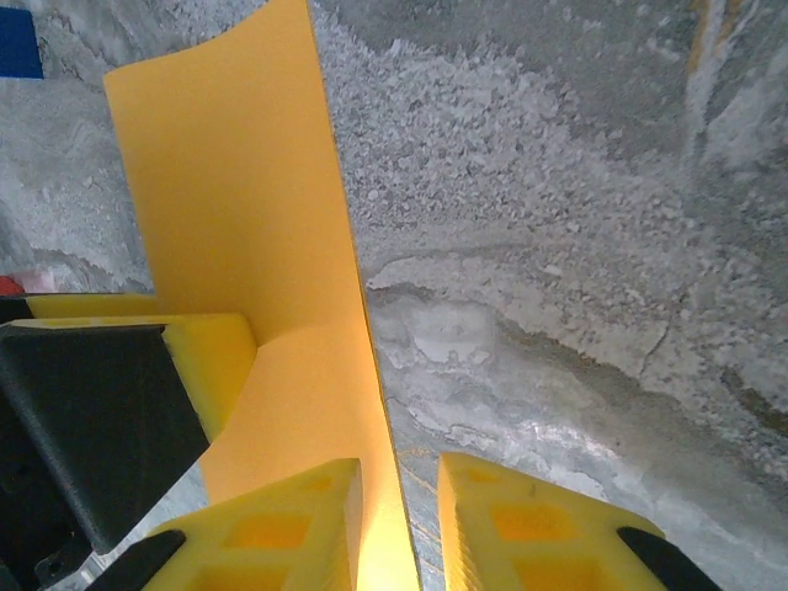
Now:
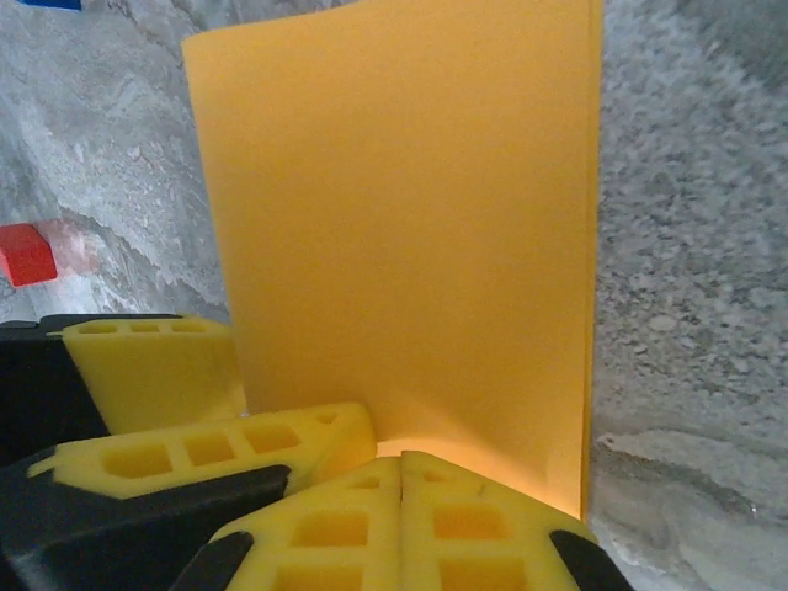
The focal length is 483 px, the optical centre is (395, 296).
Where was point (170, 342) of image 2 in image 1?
[111, 303]
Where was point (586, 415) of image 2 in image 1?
[357, 271]
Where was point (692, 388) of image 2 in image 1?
[393, 229]
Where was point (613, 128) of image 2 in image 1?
[330, 88]
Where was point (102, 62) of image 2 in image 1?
[61, 115]
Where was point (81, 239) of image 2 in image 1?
[51, 273]
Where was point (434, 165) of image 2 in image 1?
[259, 134]
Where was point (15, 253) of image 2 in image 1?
out of view
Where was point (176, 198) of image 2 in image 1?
[120, 209]
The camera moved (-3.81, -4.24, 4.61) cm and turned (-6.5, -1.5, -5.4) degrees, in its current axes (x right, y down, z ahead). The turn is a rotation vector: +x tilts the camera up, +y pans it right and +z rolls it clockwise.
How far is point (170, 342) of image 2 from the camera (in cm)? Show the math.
Same point in image 1: (111, 303)
Lens distortion: small
With the camera's turn undone = (111, 303) rotated by (6.5, 1.5, 5.4) degrees = (129, 222)
Disparity in y = 222 - 342 = -120 px
Pixels from centre = 222 - 296 = -74 px
Depth = (focal length * move down - pixels from centre * move ahead) / disparity = (483 * (-4.24) - (-74) * 4.61) / (-120) = (-2047.92 - (-341.14)) / (-120) = -1706.78 / (-120) = 14.2 cm
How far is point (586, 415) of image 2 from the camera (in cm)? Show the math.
Same point in image 1: (357, 271)
Lens distortion: small
With the camera's turn undone = (357, 271) rotated by (6.5, 1.5, 5.4) degrees = (374, 213)
Disparity in x = 374 - 586 = -212 px
Pixels from centre = 374 - 395 = -21 px
Depth = (focal length * move right - pixels from centre * move ahead) / disparity = (483 * (-3.81) - (-21) * 4.61) / (-212) = (-1840.23 - (-96.81)) / (-212) = -1743.42 / (-212) = 8.2 cm
